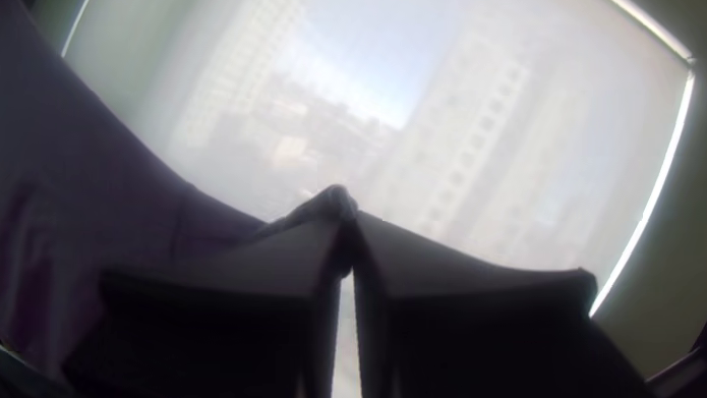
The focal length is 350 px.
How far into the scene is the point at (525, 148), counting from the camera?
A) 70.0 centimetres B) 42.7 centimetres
A
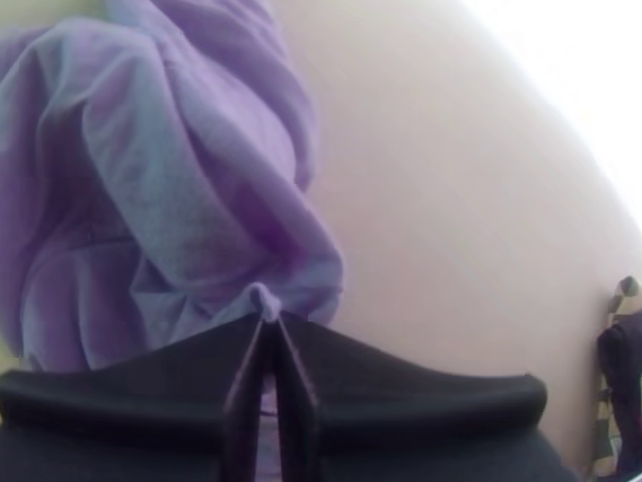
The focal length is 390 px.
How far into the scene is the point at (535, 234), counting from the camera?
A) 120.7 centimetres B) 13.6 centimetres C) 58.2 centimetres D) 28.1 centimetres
D
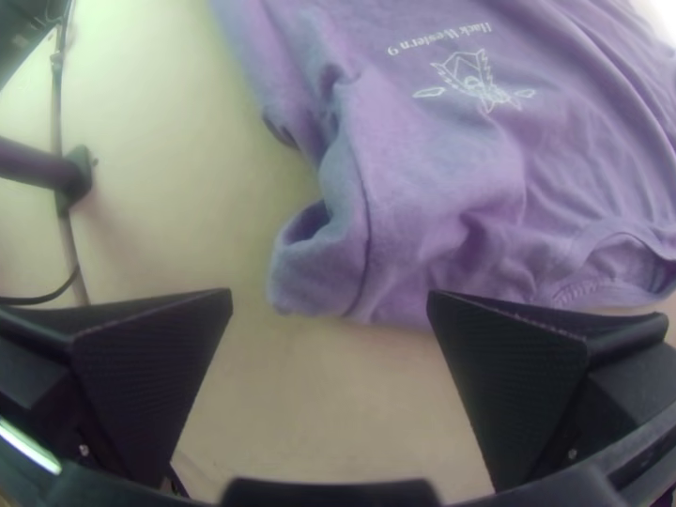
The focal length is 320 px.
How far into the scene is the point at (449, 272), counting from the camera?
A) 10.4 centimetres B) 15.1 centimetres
B
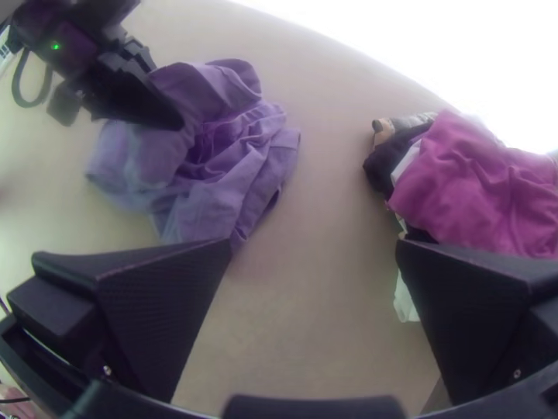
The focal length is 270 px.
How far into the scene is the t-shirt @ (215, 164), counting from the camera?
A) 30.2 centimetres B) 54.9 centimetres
A
